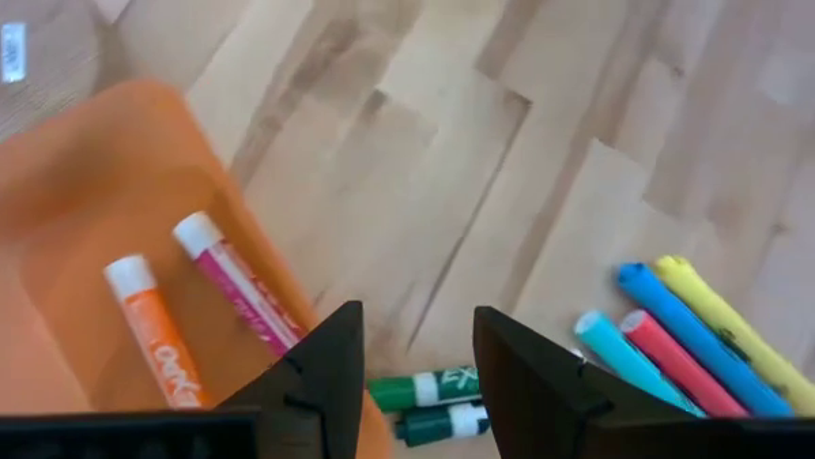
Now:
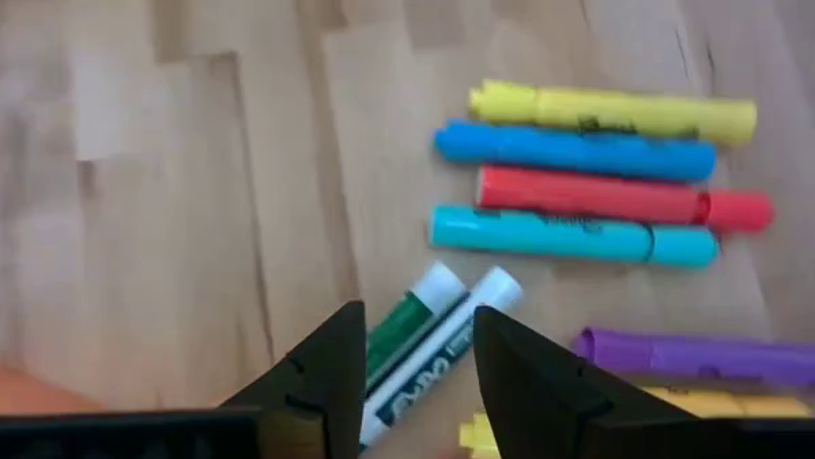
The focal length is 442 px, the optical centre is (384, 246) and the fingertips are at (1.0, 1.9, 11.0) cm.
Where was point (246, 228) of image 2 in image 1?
[461, 225]
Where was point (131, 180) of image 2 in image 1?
[403, 131]
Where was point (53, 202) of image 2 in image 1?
[338, 100]
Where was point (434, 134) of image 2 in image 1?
[622, 263]
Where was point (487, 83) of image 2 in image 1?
[683, 262]
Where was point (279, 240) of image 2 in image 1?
[476, 251]
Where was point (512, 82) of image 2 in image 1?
[695, 271]
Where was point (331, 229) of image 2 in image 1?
[515, 270]
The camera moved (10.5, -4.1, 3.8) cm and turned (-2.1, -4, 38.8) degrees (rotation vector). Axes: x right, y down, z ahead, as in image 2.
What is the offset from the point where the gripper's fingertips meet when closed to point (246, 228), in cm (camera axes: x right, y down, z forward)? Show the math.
Match in image 1: (461, 225)
Lens distortion: small
Corrected for the turn = (461, 225) rotated by (2.1, 4, -38.8) degrees = (455, 155)
Shift in x = 455 - 246 = 209 px
Pixels from centre = 455 - 384 = 71 px
Depth = (focal length × move right - pixels from centre × move ahead) / shift = (442 × 10.5 - 71 × 3.8) / 209 = (4641 - 269.8) / 209 = 4371.2 / 209 = 20.9 cm
Right of the camera = (x - centre x) × depth / focal length = (246 - 384) × 20.9 / 442 = -6.5 cm
Down from the camera = (y - centre y) × depth / focal length = (228 - 246) × 20.9 / 442 = -0.9 cm
From the fingertips = (right, down, depth) - fingertips = (-6.5, -0.9, 20.9) - (1.0, 1.9, 11.0) = (-7.5, -2.8, 9.9) cm
Would the fingertips close on that exact spot? no
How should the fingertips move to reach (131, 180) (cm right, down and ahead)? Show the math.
Match in image 1: (403, 131)
Lens distortion: small
Corrected for the turn = (403, 131) rotated by (2.1, 4, -38.8) degrees = (350, 118)
Shift in x = 350 - 131 = 219 px
Pixels from centre = 350 - 384 = -34 px
Depth = (focal length × move right - pixels from centre × move ahead) / shift = (442 × 10.5 - (-34) × 3.8) / 219 = (4641 - (-129.2)) / 219 = 4770.2 / 219 = 21.8 cm
Right of the camera = (x - centre x) × depth / focal length = (131 - 384) × 21.8 / 442 = -12.5 cm
Down from the camera = (y - centre y) × depth / focal length = (180 - 246) × 21.8 / 442 = -3.3 cm
From the fingertips = (right, down, depth) - fingertips = (-12.5, -3.3, 21.8) - (1.0, 1.9, 11.0) = (-13.5, -5.2, 10.8) cm
Would the fingertips close on that exact spot? no
